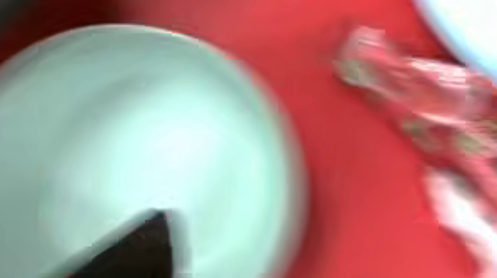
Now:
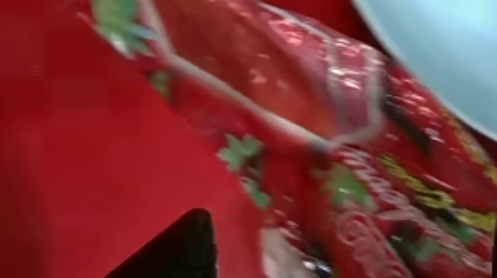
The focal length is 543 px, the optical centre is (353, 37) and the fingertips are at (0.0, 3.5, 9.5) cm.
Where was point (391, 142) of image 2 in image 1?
[483, 113]
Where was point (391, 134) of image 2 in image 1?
[482, 108]
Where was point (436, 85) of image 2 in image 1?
out of view
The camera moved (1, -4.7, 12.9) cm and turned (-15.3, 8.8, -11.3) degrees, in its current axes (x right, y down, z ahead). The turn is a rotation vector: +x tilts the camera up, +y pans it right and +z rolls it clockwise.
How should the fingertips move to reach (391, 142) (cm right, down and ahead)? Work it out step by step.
In image 1: (483, 113)
Lens distortion: small
Without the rotation = (483, 113) rotated by (15.3, -8.8, 11.3) degrees = (394, -17)
Shift in y = -17 - 142 = -159 px
Pixels from centre = -17 - 37 = -54 px
Depth = (focal length * move down - pixels from centre * move ahead) / shift = (543 * (-4.7) - (-54) * 12.9) / (-159) = (-2552.1 - (-696.6)) / (-159) = -1855.5 / (-159) = 11.7 cm
Right of the camera = (x - centre x) * depth / focal length = (391 - 353) * 11.7 / 543 = 0.8 cm
Down from the camera = (y - centre y) * depth / focal length = (142 - 37) * 11.7 / 543 = 2.3 cm
Offset = (right, down, depth) - fingertips = (0.8, 2.3, 11.7) - (0.0, 3.5, 9.5) = (0.8, -1.2, 2.2) cm
Between the fingers? no
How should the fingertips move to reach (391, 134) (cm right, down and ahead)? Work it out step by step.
In image 1: (482, 108)
Lens distortion: small
Without the rotation = (482, 108) rotated by (15.3, -8.8, 11.3) degrees = (394, -22)
Shift in y = -22 - 134 = -156 px
Pixels from centre = -22 - 37 = -59 px
Depth = (focal length * move down - pixels from centre * move ahead) / shift = (543 * (-4.7) - (-59) * 12.9) / (-156) = (-2552.1 - (-761.1)) / (-156) = -1791 / (-156) = 11.5 cm
Right of the camera = (x - centre x) * depth / focal length = (391 - 353) * 11.5 / 543 = 0.8 cm
Down from the camera = (y - centre y) * depth / focal length = (134 - 37) * 11.5 / 543 = 2.1 cm
Offset = (right, down, depth) - fingertips = (0.8, 2.1, 11.5) - (0.0, 3.5, 9.5) = (0.8, -1.4, 2.0) cm
Between the fingers? no
